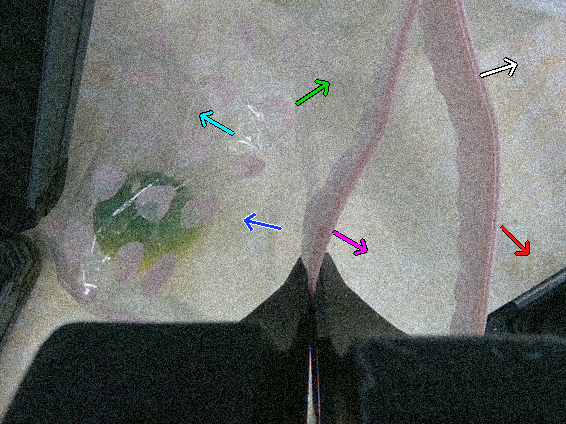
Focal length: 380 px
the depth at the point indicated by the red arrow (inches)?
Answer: 17.4
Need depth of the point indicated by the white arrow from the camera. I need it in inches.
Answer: 17.4
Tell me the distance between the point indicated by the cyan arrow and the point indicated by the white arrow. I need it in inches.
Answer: 15.0
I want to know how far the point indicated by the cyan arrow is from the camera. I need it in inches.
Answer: 14.1
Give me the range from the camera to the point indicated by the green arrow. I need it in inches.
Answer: 14.9
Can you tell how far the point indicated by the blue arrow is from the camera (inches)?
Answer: 14.4
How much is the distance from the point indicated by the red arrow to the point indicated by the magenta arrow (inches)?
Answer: 8.6
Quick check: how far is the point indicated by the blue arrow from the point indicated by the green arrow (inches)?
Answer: 6.2
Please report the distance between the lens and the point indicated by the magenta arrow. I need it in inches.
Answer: 15.4
